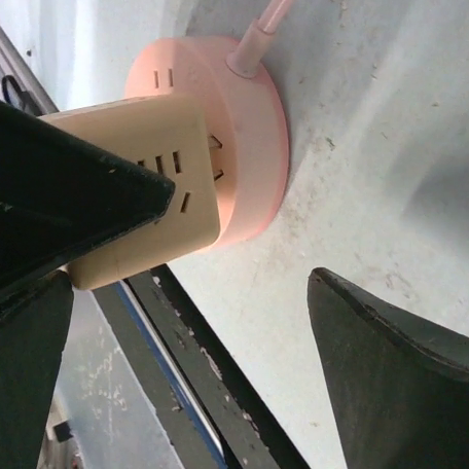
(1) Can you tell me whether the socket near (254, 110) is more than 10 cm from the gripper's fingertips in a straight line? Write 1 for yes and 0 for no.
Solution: 0
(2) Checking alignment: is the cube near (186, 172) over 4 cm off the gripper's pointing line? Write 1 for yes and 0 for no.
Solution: 0
